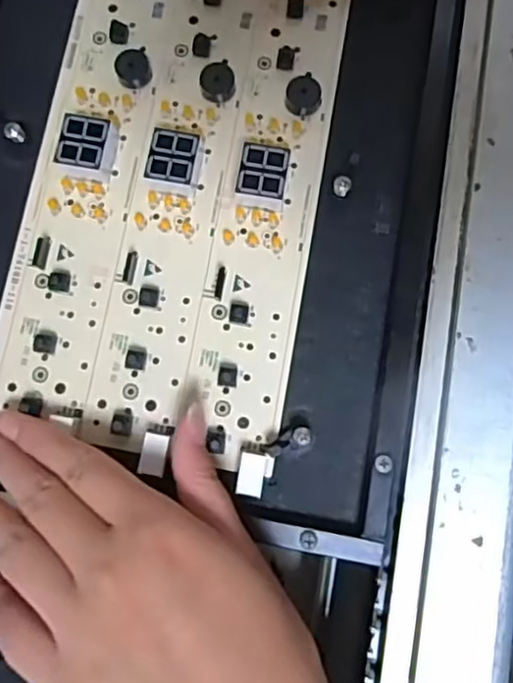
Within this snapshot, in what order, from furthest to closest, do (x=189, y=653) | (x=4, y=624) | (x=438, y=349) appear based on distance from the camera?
(x=438, y=349)
(x=4, y=624)
(x=189, y=653)

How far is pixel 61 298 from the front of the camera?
289 millimetres

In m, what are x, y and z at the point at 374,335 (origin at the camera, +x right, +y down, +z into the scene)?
(0.052, -0.004, 0.288)

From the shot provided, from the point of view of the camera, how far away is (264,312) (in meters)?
0.289

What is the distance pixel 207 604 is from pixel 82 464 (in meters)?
0.072

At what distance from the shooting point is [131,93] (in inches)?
11.67

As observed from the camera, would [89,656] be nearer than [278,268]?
Yes

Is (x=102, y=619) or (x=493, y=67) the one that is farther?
(x=493, y=67)

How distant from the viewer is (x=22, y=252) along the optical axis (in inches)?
11.47

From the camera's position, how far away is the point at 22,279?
0.290 meters

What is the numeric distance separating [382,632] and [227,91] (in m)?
0.245

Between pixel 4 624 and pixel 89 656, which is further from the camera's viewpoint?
pixel 4 624

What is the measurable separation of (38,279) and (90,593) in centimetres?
13.8

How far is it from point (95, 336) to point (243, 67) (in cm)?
14.5

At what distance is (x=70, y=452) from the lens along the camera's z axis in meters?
0.256

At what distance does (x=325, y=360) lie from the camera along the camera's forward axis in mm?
286

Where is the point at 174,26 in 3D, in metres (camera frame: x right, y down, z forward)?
(-0.041, -0.155, 0.301)

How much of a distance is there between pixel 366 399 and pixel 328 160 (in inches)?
4.33

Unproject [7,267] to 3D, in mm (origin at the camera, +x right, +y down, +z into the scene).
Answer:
(-115, -35, 294)

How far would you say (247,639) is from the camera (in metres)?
0.212

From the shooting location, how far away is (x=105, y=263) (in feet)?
0.953

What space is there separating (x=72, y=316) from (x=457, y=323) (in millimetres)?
169

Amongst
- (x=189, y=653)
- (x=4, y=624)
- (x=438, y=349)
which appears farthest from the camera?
(x=438, y=349)
